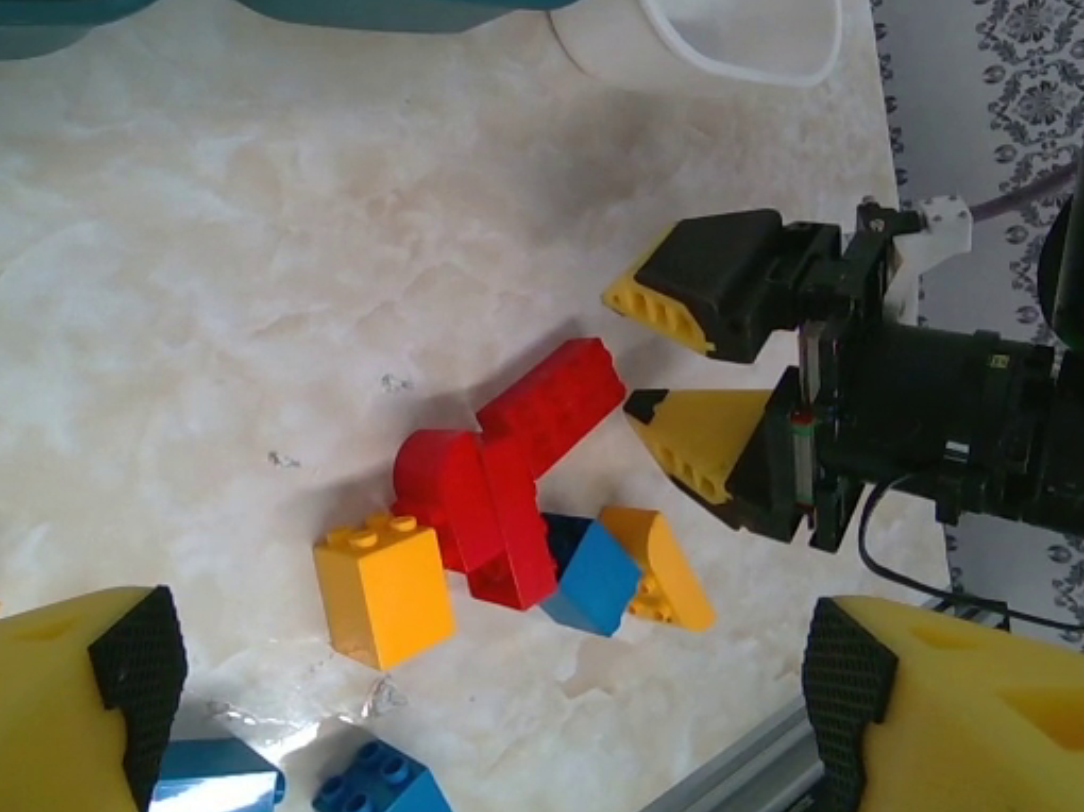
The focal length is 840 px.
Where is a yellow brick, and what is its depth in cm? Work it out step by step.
Position in the image: (381, 570)
Opposite edges: (369, 521), (400, 662)
Size in pixels = √((400 - 369)² + (662 - 521)²) = 144 px
Real size ≈ 4.7 cm
Depth = focal length · real size / size in pixels = 840 · 4.7 / 144 = 27.4 cm
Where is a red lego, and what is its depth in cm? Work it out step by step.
Position in the image: (570, 394)
Opposite edges: (530, 373), (586, 434)
Size in pixels = √((586 - 530)² + (434 - 373)²) = 83 px
Real size ≈ 3.5 cm
Depth = focal length · real size / size in pixels = 840 · 3.5 / 83 = 35.4 cm
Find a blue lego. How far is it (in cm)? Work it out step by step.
Position in the image: (598, 574)
Opposite edges: (581, 631), (596, 523)
Size in pixels = √((596 - 581)² + (631 - 523)²) = 109 px
Real size ≈ 4.4 cm
Depth = focal length · real size / size in pixels = 840 · 4.4 / 109 = 33.9 cm
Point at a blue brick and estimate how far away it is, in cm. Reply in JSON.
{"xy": [215, 787], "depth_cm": 23.3}
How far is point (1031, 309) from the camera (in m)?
0.607
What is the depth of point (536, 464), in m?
0.332
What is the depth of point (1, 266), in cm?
23.9
